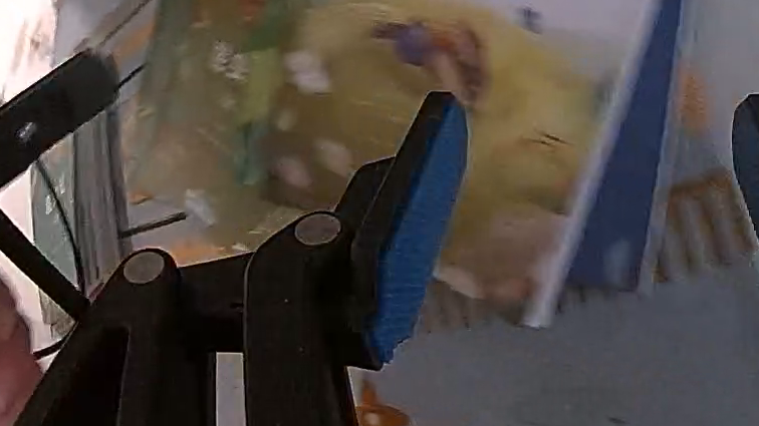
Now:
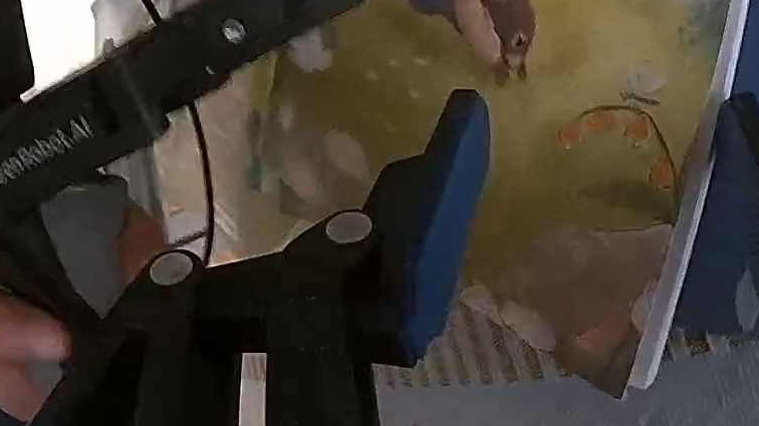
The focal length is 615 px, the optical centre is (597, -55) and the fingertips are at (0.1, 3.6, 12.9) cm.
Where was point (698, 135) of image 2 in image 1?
[587, 164]
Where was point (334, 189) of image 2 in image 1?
[319, 181]
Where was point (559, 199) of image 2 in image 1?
[493, 197]
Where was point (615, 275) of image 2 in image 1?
[525, 247]
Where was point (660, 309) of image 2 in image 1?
[558, 272]
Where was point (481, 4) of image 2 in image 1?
[452, 63]
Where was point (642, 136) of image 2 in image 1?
[552, 161]
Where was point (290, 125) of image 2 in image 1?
[288, 128]
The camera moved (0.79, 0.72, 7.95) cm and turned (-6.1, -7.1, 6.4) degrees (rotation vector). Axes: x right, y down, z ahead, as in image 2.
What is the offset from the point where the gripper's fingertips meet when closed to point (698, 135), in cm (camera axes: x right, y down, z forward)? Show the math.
Match in image 1: (587, 164)
Lens distortion: too large to triangulate
Depth by eye ~ 12.5 cm
Right of the camera ~ 2.1 cm
Down from the camera ~ 4.1 cm
From the fingertips = (right, down, depth) - fingertips = (2.1, 4.1, 12.5) - (0.1, 3.6, 12.9) = (2.0, 0.5, -0.4) cm
Between the fingers? maybe
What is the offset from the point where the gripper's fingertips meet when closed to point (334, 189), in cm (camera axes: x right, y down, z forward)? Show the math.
Match in image 1: (319, 181)
Lens distortion: large, but it has little effect on this depth
With the camera's turn undone = (319, 181) rotated by (6.1, 7.1, -6.4) degrees = (436, 123)
Parallax in x = 436 - 334 = 102 px
Pixels from centre = 436 - 597 = -161 px
Depth = (focal length * move right - pixels from centre * move ahead) / parallax = (615 * 0.79 - (-161) * 7.95) / 102 = (485.85 - (-1279.95)) / 102 = 1765.8 / 102 = 17.3 cm
Right of the camera ~ -8.5 cm
Down from the camera ~ 7.9 cm
From the fingertips = (right, down, depth) - fingertips = (-8.5, 7.9, 17.3) - (0.1, 3.6, 12.9) = (-8.6, 4.3, 4.4) cm
Between the fingers? no
